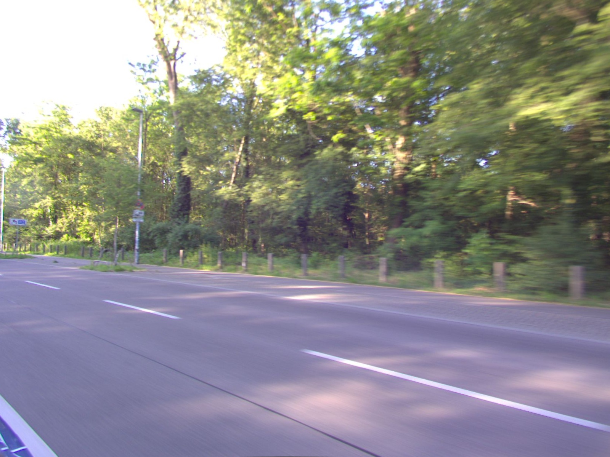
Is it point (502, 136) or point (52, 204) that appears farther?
point (52, 204)

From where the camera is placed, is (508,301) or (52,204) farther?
(52,204)

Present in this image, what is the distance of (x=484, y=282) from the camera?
11.8 meters

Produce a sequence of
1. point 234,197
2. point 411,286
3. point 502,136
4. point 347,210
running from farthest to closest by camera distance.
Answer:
point 234,197
point 347,210
point 411,286
point 502,136

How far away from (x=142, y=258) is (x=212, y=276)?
11167 mm

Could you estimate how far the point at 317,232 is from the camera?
2150cm

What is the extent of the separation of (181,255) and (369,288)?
14345 millimetres

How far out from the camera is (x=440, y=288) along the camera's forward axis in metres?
11.2

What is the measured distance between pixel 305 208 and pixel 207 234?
8.48 m

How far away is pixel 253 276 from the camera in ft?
50.8

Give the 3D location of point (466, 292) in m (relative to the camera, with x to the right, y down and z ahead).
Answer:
(4.44, 1.72, 10.70)

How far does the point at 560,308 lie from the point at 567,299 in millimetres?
1384

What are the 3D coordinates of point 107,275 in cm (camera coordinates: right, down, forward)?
(-791, 181, 1493)

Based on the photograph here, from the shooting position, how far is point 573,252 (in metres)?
9.72

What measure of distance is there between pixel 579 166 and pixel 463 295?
5.15 meters

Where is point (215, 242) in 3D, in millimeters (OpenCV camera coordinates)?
(-5360, 814, 22637)

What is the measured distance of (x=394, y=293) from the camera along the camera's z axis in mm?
10533

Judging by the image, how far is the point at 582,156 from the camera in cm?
1064

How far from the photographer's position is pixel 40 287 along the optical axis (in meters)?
11.0

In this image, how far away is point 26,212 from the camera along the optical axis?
46929 millimetres

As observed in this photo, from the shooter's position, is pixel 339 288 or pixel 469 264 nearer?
pixel 339 288

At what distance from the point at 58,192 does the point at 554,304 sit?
45.3 metres

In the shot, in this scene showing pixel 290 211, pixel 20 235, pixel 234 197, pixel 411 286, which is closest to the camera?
pixel 411 286
